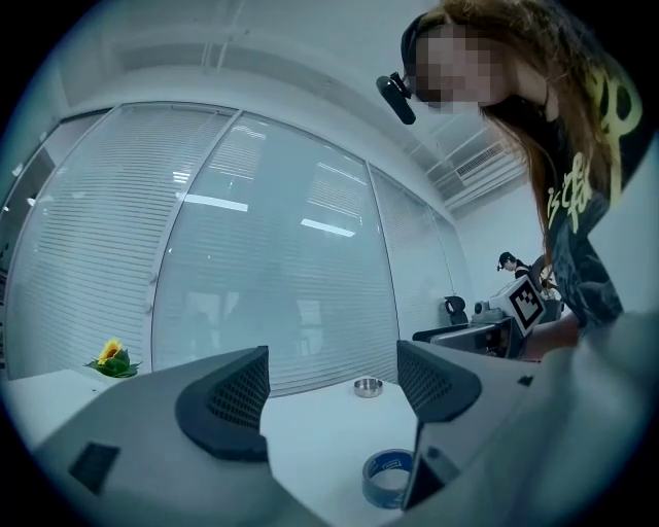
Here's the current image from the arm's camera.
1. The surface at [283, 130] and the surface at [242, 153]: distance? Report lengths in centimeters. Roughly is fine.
43
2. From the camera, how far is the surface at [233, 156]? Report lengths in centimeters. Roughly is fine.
60
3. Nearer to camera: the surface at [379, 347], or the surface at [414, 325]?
surface at [379, 347]
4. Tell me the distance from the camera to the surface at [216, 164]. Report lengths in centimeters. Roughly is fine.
54
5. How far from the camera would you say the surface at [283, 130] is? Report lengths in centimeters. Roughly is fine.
83
